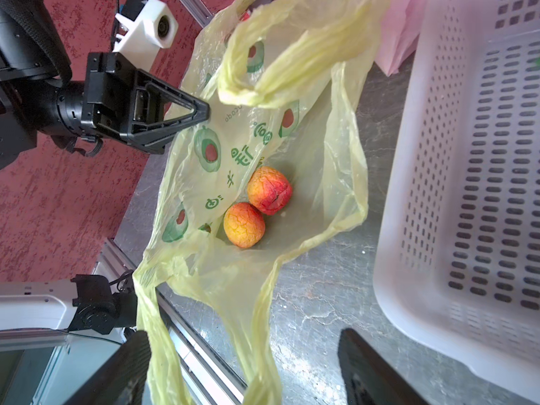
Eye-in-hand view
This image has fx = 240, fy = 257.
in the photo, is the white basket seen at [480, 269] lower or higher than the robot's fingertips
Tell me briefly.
The white basket seen at [480, 269] is higher in the photo.
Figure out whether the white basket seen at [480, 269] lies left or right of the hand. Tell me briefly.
Right, no doubt.
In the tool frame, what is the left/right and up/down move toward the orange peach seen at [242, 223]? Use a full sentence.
It's 0.1 inches right and 3.5 inches down in the gripper's frame.
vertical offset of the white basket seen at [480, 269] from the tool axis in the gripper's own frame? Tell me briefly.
Move 2.5 inches down.
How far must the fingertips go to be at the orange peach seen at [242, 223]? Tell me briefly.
roughly 10.3 inches
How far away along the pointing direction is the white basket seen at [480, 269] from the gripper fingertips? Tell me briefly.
4.8 inches or so.
